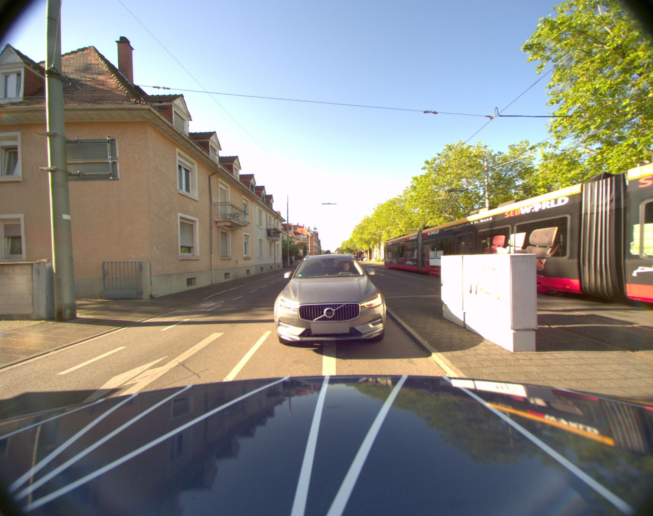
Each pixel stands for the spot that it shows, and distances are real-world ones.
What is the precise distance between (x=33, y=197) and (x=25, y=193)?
361 mm

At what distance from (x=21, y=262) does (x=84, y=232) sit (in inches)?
116

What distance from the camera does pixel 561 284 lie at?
21.8 feet

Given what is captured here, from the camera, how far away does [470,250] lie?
1260 centimetres

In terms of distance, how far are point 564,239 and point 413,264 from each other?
11.7 metres

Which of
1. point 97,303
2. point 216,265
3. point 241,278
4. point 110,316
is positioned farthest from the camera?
point 241,278

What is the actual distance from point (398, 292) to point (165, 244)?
34.3 feet

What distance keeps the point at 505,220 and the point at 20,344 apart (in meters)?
14.1

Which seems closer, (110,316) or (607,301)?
(607,301)

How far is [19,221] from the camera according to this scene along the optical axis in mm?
9238

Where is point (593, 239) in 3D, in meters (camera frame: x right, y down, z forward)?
(6.73, -0.54, 5.80)

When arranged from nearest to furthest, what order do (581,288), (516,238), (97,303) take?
(581,288), (516,238), (97,303)

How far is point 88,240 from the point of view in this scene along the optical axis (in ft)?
30.3

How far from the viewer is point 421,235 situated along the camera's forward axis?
1665 centimetres

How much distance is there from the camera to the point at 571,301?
690 centimetres

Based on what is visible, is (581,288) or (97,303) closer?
(581,288)

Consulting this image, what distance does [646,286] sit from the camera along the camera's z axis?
196 inches

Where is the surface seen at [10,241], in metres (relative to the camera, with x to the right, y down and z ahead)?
(-13.30, -0.78, 9.63)

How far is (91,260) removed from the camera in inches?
363

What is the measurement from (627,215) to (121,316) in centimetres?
1369

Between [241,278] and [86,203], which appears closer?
[86,203]

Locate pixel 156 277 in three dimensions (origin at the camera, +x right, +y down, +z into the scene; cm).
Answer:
(-717, 72, 961)

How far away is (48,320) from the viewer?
591 cm
